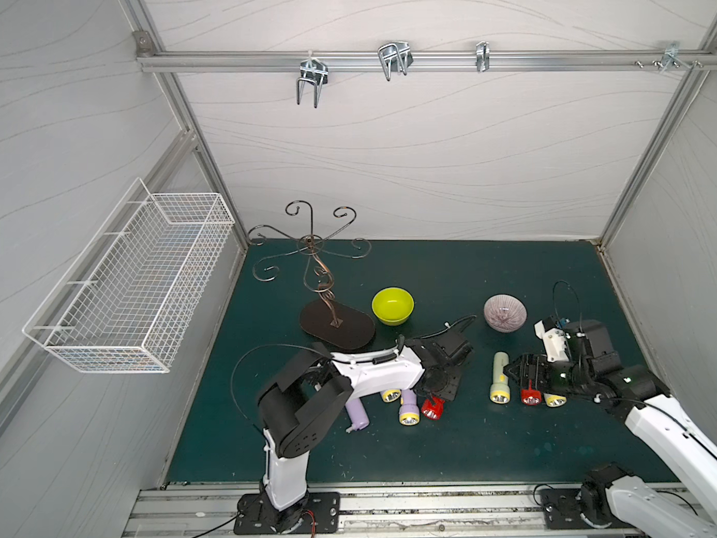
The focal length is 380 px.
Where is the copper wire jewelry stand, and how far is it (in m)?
(318, 319), 1.019 m
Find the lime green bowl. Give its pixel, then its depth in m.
(393, 306), 1.052 m
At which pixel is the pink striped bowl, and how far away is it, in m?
(505, 314), 1.046 m
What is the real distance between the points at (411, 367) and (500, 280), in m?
0.607
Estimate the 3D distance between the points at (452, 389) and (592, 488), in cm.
30.3
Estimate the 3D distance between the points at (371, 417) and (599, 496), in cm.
47.4
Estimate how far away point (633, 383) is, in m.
0.553
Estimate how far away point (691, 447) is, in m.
0.476
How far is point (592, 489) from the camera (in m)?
0.668
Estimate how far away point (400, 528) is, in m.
0.733
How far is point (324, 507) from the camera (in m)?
0.755
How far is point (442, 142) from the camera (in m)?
1.013
